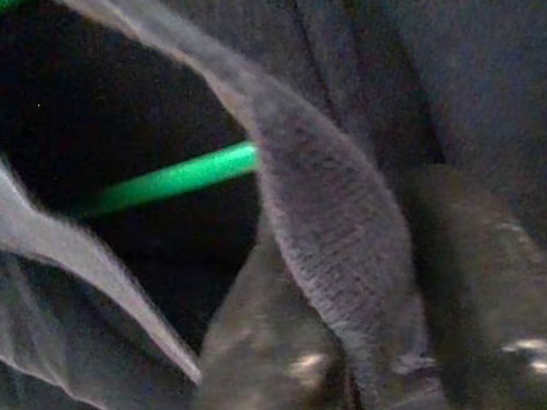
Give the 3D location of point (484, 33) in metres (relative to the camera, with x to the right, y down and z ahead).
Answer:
(0.034, -0.027, 0.080)

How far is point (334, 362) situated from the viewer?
0.182ft

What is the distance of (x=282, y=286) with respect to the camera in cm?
6.0

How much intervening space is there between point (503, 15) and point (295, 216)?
50 mm

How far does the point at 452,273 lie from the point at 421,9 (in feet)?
0.148

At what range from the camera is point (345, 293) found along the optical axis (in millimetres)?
59

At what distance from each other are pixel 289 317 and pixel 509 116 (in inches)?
2.26

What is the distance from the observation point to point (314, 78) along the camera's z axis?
0.083 meters

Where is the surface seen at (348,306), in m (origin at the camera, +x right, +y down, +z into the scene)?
(0.009, 0.012, 0.059)

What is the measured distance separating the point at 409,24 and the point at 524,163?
0.112 feet

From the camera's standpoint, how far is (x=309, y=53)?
8.2 cm

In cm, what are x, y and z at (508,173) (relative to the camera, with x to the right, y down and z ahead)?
(4.5, -0.6, 9.5)

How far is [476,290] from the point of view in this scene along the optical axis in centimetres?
5.7

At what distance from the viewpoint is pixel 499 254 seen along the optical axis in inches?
2.33

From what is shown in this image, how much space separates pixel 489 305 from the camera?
0.182 feet

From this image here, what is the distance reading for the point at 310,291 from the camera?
0.058m

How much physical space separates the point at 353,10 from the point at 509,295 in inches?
2.04

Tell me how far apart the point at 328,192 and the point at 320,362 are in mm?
19
